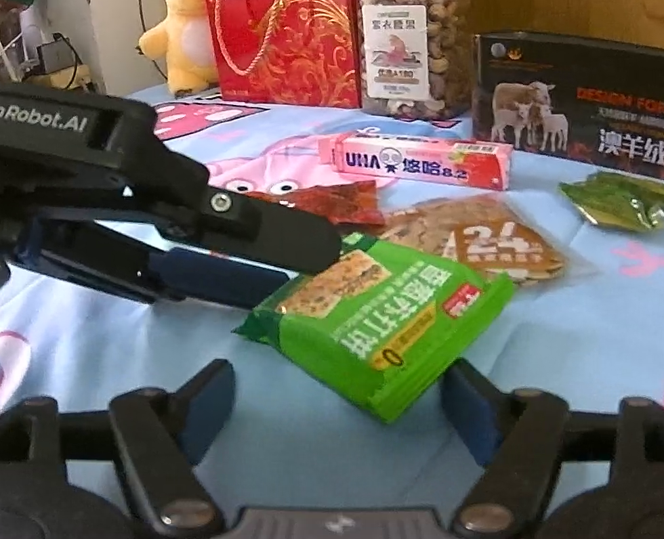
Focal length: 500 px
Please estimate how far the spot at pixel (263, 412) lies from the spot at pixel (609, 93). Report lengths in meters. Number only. 0.285
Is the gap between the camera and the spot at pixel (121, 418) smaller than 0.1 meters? yes
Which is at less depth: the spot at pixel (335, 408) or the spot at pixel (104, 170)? spot at pixel (104, 170)
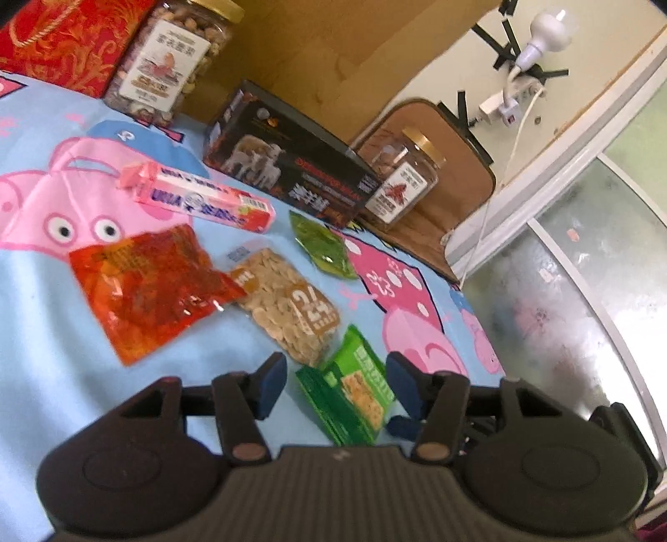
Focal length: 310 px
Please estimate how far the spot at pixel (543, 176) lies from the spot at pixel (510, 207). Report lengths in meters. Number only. 0.122
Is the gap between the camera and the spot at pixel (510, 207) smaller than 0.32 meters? no
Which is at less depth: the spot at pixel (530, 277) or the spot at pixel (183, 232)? spot at pixel (183, 232)
